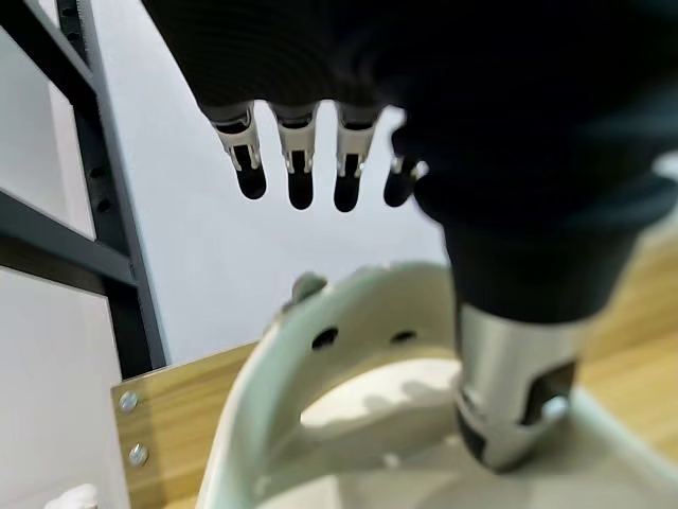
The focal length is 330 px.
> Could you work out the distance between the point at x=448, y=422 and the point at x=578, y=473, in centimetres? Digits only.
7.1
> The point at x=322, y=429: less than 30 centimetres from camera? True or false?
True
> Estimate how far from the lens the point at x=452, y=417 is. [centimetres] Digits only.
15.6
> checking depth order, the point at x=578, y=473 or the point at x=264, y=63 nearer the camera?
point at x=264, y=63
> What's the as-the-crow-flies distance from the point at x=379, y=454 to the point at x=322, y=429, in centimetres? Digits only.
2.9
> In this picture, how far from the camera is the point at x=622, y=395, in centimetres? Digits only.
17.0
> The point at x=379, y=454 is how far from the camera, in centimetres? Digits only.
15.4
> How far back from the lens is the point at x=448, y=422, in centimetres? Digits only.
15.6
